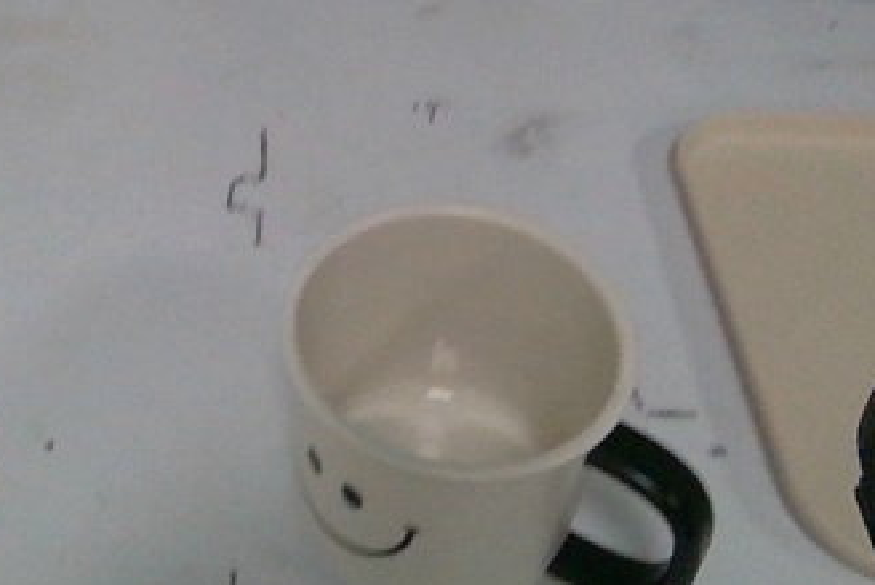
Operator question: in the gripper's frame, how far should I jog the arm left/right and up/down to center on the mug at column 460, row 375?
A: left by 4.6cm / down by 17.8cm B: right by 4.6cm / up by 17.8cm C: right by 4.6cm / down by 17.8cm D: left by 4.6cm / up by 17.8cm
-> C
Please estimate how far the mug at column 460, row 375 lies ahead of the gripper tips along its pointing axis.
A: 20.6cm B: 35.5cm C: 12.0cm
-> A
